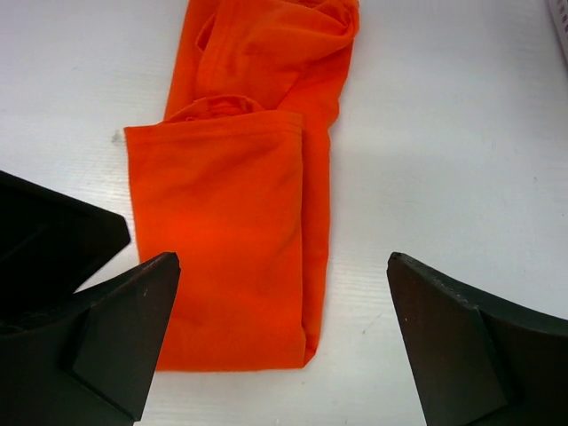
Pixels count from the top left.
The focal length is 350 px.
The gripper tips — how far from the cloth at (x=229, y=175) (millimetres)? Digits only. 123
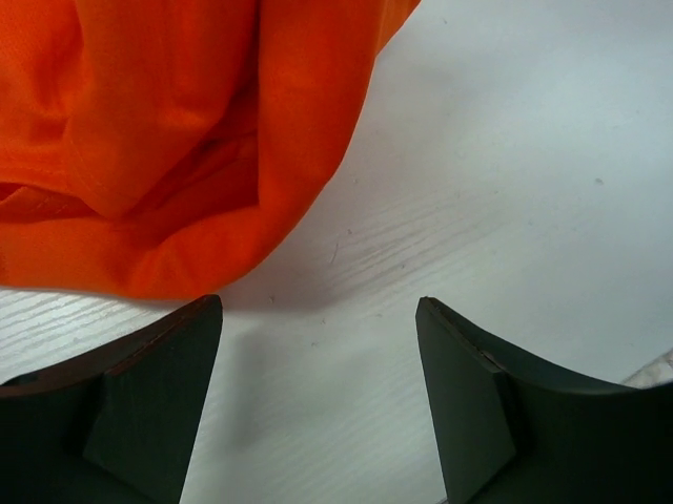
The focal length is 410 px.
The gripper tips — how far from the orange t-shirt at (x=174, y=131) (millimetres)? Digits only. 75
